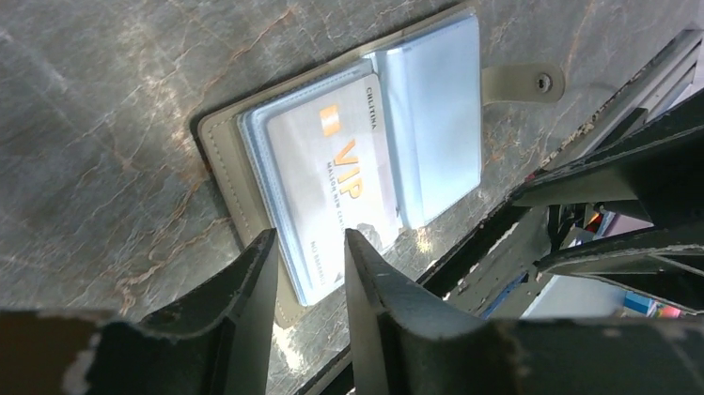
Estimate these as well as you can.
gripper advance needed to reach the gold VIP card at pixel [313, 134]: 3.3 cm
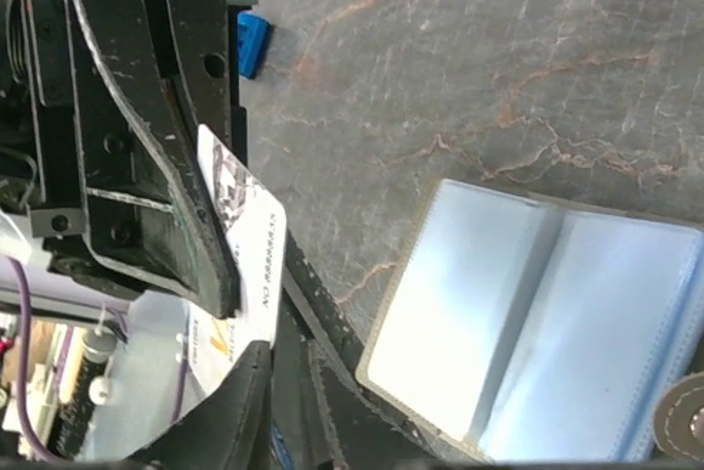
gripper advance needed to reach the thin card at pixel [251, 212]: 2.3 cm
